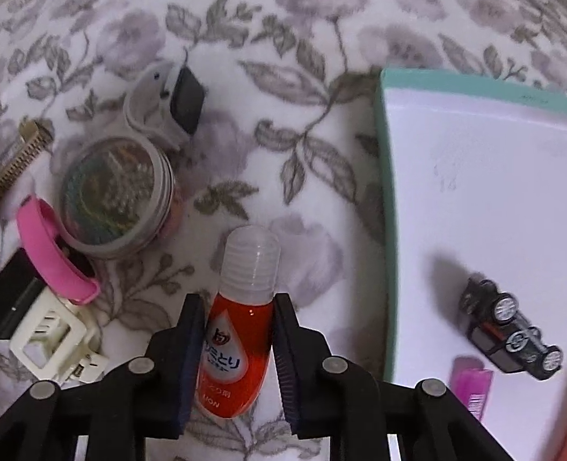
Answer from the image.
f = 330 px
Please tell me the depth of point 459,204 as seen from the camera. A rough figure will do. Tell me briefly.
Around 16 cm.
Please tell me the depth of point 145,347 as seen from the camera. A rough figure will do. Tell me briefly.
Around 16 cm.
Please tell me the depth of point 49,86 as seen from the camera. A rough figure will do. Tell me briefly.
Around 21 cm.
